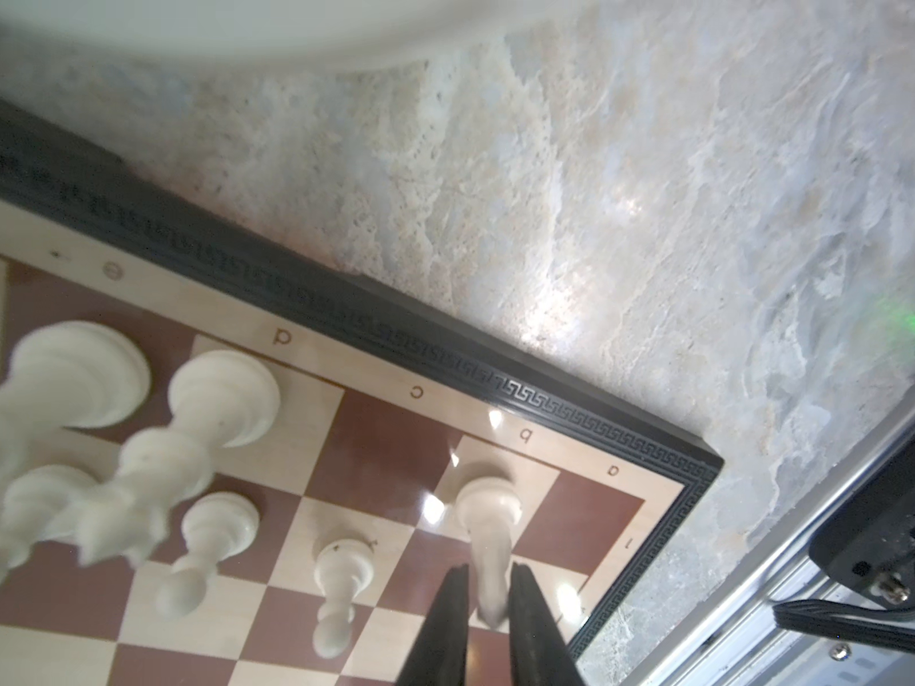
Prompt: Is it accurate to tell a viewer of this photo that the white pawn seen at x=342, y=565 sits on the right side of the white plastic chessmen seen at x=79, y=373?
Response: yes

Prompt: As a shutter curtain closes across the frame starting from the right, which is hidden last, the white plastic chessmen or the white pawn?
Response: the white plastic chessmen

